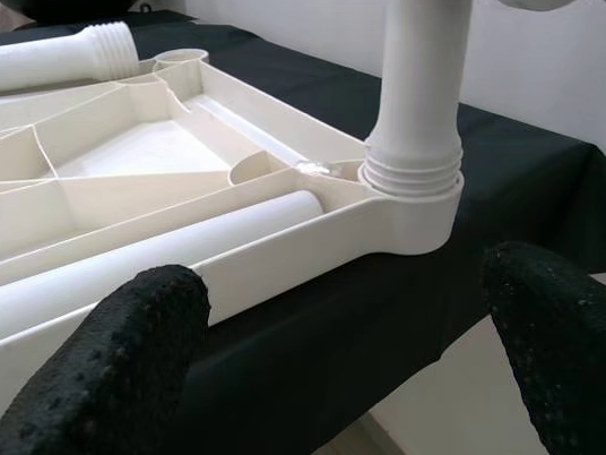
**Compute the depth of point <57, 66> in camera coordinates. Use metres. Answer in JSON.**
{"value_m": 0.410}

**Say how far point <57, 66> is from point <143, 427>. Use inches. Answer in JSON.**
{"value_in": 16.7}

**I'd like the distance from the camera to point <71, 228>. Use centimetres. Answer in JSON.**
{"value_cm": 27.4}

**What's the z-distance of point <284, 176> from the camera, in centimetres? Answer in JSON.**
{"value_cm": 26.8}

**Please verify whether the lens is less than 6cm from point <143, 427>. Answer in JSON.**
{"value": false}

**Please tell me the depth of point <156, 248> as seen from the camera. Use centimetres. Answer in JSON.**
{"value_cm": 21.2}

